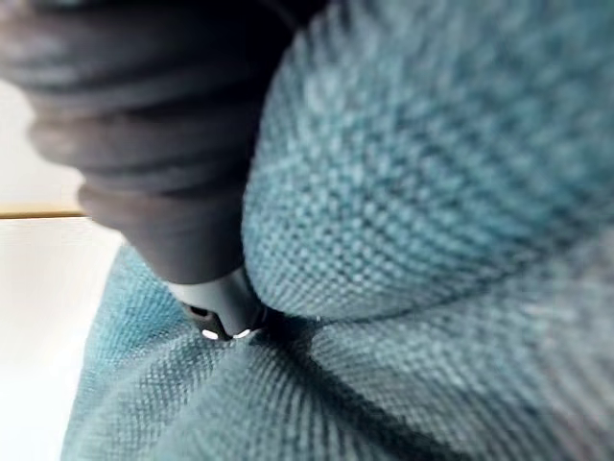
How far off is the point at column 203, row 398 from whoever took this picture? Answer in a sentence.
The distance between the lens and the point at column 203, row 398 is 7.3 cm.
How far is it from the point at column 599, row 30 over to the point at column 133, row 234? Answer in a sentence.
The estimated distance from the point at column 133, row 234 to the point at column 599, row 30 is 8.2 cm.
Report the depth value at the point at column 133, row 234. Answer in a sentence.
Relative to the camera, the point at column 133, row 234 sits at a depth of 6.4 cm.
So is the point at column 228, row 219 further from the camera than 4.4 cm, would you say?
yes
